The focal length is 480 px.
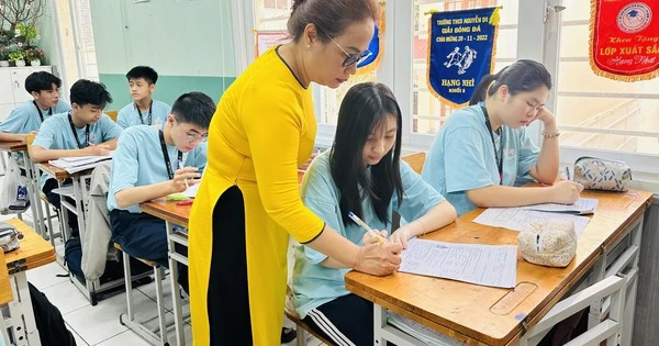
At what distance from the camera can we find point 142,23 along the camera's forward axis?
4.49 m

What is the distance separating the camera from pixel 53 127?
3.20 m

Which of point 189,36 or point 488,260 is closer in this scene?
point 488,260

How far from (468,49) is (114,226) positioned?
6.41 feet

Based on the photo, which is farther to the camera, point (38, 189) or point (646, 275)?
point (38, 189)

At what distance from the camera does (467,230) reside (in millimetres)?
1487

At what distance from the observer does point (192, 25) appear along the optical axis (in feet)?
13.1

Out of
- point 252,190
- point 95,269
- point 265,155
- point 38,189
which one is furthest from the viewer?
point 38,189

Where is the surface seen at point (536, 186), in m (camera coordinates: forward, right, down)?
(2.00, 0.86, 0.05)

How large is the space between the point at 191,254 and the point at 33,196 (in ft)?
9.27

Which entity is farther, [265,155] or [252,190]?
[252,190]

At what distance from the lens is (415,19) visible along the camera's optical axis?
2670 mm

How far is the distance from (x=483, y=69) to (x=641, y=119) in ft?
2.40

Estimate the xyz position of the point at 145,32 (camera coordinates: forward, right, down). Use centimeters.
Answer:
(448, -172, -131)

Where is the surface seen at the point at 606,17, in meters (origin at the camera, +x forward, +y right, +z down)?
(2.02, 1.17, -0.66)

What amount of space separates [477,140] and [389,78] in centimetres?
122

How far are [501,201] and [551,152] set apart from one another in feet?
1.50

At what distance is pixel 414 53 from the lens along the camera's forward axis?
8.95ft

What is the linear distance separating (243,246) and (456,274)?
59 centimetres

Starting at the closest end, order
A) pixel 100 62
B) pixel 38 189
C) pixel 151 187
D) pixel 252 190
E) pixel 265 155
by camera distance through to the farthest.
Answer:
pixel 265 155
pixel 252 190
pixel 151 187
pixel 38 189
pixel 100 62

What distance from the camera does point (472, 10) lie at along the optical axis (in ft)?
7.84

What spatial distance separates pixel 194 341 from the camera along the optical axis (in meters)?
1.47

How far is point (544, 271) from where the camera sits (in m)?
1.18
